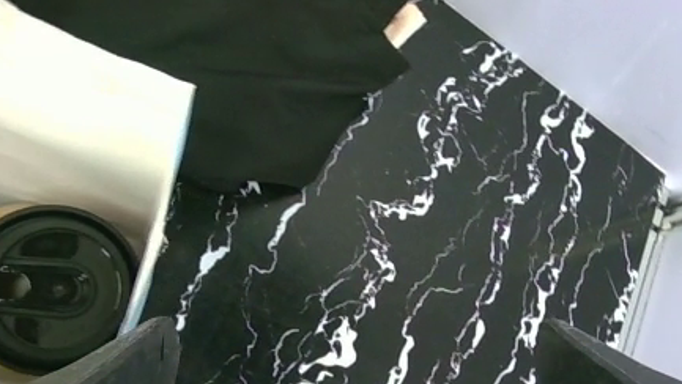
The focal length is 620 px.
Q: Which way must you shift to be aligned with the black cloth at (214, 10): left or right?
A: left
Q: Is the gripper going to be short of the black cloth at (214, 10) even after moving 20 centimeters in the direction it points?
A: yes
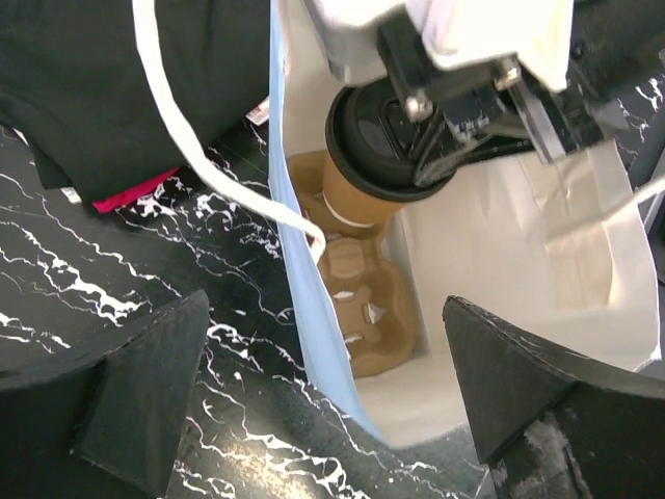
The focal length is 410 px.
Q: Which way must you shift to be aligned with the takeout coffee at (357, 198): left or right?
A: right
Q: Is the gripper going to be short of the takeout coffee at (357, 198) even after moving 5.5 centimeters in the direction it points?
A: yes
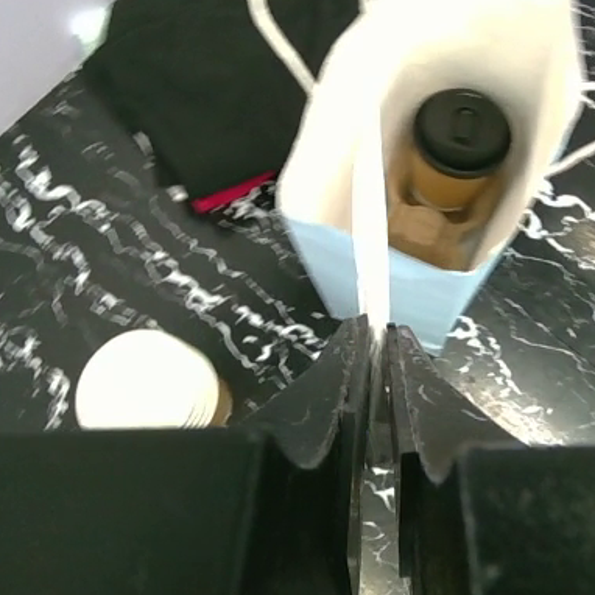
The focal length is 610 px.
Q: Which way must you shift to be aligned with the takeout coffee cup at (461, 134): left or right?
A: right
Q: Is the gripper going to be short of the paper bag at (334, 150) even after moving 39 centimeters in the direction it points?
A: no
